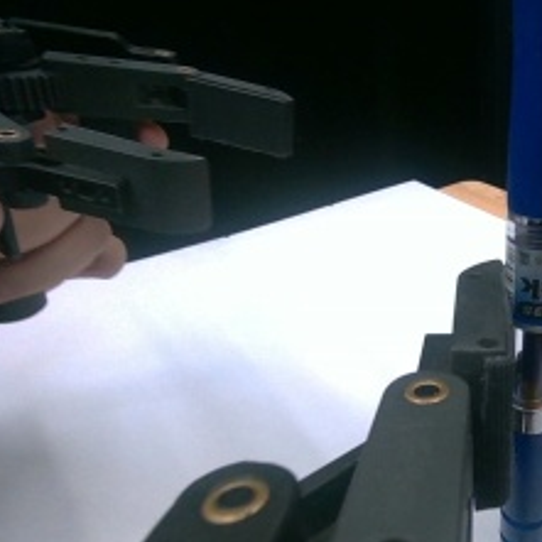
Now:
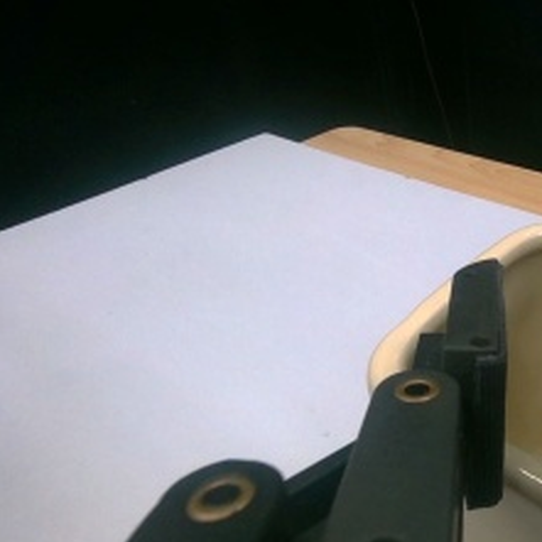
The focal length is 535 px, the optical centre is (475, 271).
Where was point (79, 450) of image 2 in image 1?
[314, 367]
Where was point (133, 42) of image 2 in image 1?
[305, 93]
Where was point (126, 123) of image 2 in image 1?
[288, 155]
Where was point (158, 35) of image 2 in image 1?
[323, 88]
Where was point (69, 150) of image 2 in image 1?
[245, 173]
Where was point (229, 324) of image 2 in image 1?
[395, 311]
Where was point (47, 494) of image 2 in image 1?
[301, 386]
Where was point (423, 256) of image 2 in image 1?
hidden
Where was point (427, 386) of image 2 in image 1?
on the gripper
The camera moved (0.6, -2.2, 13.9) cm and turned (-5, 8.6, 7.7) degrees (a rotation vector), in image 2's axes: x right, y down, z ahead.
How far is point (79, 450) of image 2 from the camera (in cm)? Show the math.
Same point in image 1: (314, 367)
Lens distortion: small
Corrected for the turn = (314, 367) rotated by (5, -8.6, -7.7) degrees = (237, 351)
Disparity in x = 237 - 79 = 158 px
Pixels from centre = 237 - 475 = -238 px
Depth = (focal length · move right - pixels from centre · move ahead) / disparity = (535 · 0.6 - (-238) · 13.9) / 158 = (321 - (-3308.2)) / 158 = 3629.2 / 158 = 23.0 cm
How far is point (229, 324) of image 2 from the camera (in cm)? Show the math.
Same point in image 1: (395, 311)
Lens distortion: small
Corrected for the turn = (395, 311) rotated by (5, -8.6, -7.7) degrees = (314, 281)
Disparity in x = 314 - 229 = 85 px
Pixels from centre = 314 - 475 = -161 px
Depth = (focal length · move right - pixels from centre · move ahead) / disparity = (535 · 0.6 - (-161) · 13.9) / 85 = (321 - (-2237.9)) / 85 = 2558.9 / 85 = 30.1 cm
